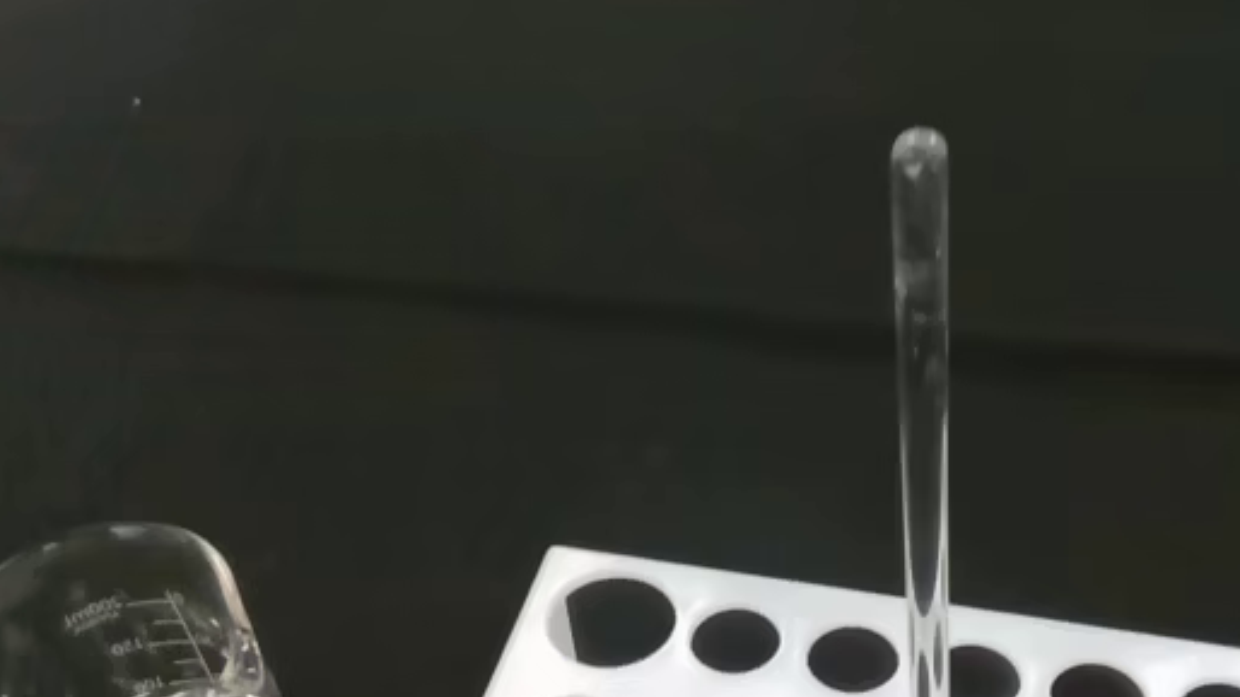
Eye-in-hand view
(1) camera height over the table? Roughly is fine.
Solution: 36 centimeters
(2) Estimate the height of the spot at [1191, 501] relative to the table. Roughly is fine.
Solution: 0 centimeters
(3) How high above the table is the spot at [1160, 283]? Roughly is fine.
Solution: 0 centimeters
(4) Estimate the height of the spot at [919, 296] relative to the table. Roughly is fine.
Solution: 22 centimeters
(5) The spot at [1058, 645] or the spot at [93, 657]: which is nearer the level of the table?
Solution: The spot at [93, 657]
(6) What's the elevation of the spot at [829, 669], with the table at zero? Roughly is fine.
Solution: 8 centimeters
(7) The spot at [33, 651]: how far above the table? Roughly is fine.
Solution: 8 centimeters
